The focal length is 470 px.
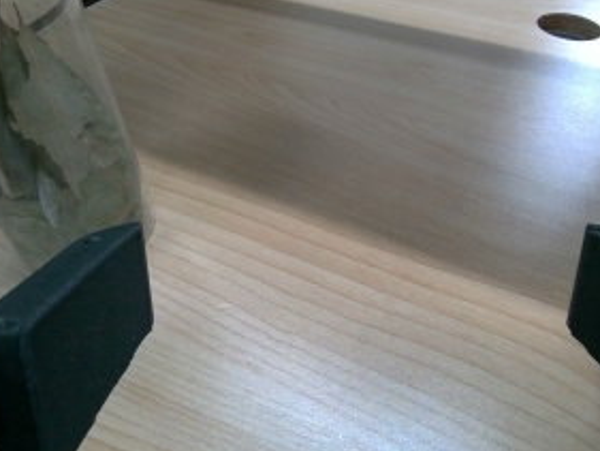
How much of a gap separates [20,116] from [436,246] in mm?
173

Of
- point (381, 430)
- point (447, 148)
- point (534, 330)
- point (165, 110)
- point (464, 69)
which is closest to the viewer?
point (381, 430)

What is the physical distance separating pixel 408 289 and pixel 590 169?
0.134m

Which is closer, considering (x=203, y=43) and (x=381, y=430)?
(x=381, y=430)

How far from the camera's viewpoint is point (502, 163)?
251 mm

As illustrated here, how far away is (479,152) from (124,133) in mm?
186

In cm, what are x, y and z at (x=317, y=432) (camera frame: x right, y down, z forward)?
(0.6, 7.1, 16.1)

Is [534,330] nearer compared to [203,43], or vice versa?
[534,330]

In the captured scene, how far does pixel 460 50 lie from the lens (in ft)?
1.106

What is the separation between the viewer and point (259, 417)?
165 mm

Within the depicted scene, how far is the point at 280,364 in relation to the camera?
0.178 meters

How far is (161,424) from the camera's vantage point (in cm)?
16.5

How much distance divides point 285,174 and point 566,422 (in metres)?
0.167

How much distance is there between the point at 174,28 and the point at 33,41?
245 millimetres

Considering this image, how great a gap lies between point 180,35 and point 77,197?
0.223 m

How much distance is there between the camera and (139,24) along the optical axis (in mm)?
375

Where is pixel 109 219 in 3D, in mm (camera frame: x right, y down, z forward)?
(-80, -3, 199)

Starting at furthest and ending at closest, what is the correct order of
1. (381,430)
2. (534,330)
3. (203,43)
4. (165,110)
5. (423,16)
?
(423,16), (203,43), (165,110), (534,330), (381,430)

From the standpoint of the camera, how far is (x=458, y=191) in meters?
0.238

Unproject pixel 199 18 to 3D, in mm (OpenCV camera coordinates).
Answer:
(-82, -171, 381)

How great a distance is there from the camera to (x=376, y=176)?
0.810 ft

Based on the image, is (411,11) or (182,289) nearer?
(182,289)

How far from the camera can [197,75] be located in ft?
1.049
